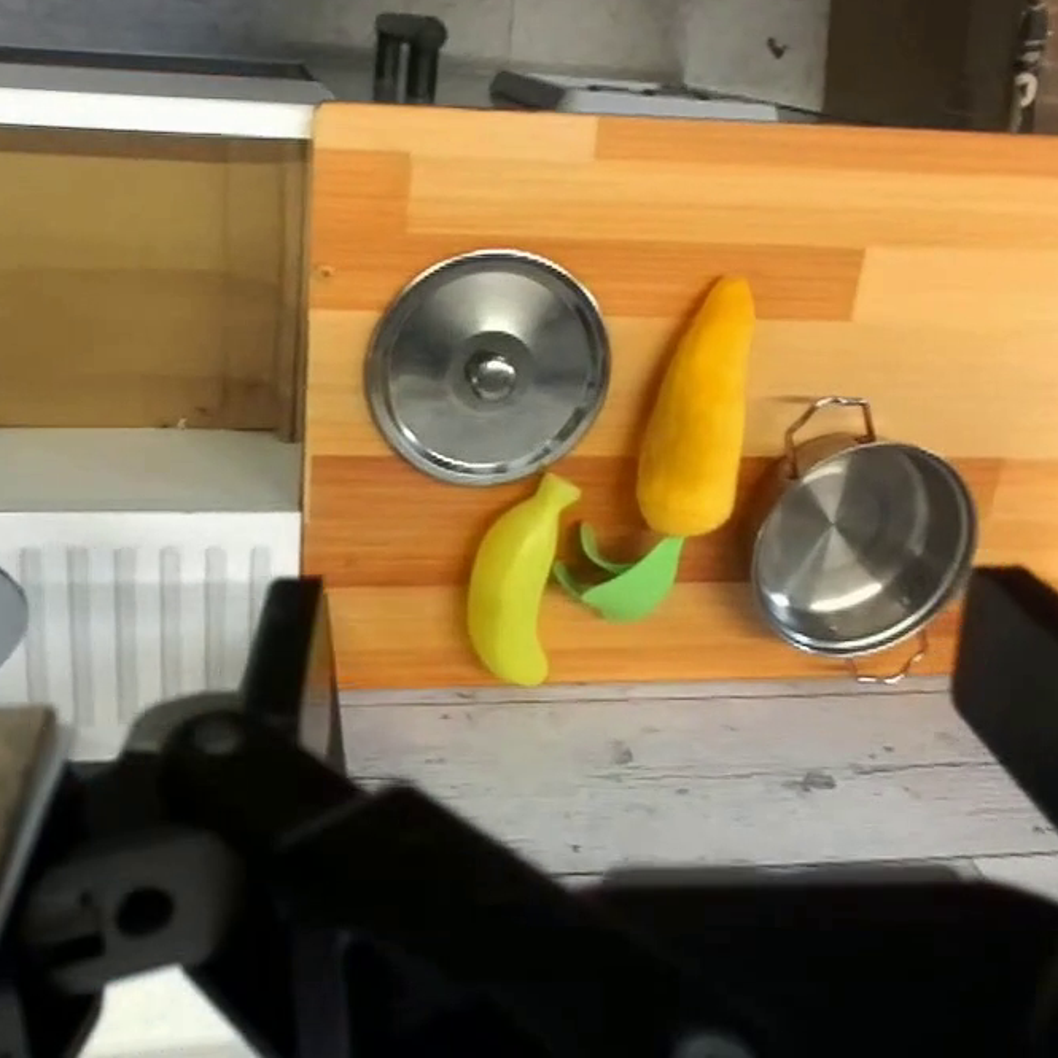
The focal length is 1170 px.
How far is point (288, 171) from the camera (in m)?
0.500
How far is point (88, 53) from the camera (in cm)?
91.1
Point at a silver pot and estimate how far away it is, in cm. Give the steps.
Position in the image: (871, 527)
Edge pixels: (801, 650), (906, 444)
Apparent size = sqrt((906 - 801)**2 + (650 - 444)**2) = 231 px
Actual size ~ 9.5 cm
Distance from the camera = focal length * actual size / apparent size = 1170 * 9.5 / 231 = 48.1 cm
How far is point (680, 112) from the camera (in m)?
0.536
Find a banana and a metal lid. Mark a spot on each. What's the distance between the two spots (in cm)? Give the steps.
Banana: pixel (517, 551), depth ~ 47.7 cm
Metal lid: pixel (489, 360), depth ~ 46.4 cm
Gap in the image plane ~ 7.8 cm
Depth gap = 47.7 - 46.4 = 1.3 cm
Distance = sqrt(gap in the image plane**2 + depth gap**2) = sqrt(7.8**2 + 1.3**2) = 7.9 cm
